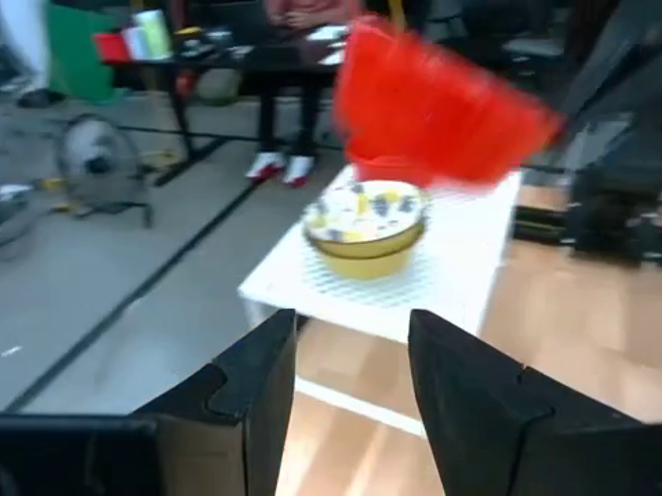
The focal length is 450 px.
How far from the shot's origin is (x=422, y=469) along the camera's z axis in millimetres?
451

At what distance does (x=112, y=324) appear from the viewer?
1.960m

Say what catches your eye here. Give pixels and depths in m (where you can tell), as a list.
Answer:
- speckled bowl [373,233]
- white raised stand [448,262]: 0.464 m

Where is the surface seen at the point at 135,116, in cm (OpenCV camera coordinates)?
(-186.2, -125.3, 417.5)

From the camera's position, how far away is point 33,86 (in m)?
4.372

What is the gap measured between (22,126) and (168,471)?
5.369 metres

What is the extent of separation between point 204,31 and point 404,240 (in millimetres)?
2782

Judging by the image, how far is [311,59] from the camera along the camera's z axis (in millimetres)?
2088

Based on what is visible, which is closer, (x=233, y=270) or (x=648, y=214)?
(x=648, y=214)

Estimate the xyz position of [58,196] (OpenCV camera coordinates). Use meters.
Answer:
(-1.910, -0.362, 3.038)

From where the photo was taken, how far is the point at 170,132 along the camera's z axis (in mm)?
3767

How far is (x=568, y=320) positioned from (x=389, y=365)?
0.245 metres

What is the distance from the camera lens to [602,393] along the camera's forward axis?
19.74 inches

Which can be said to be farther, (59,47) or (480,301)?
(59,47)

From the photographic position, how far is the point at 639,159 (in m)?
0.585

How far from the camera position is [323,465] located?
46.3 cm

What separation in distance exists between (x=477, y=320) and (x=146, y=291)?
6.603 ft

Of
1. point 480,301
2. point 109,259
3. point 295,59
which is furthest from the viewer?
point 109,259
